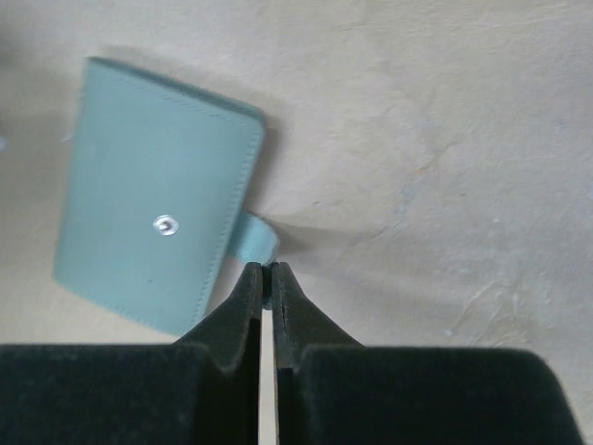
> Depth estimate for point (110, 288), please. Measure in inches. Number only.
7.6
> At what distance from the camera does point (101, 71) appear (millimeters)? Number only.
165
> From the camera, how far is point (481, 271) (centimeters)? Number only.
17.5
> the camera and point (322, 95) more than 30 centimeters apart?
nope
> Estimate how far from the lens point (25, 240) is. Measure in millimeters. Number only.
203
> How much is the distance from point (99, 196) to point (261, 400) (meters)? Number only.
0.134
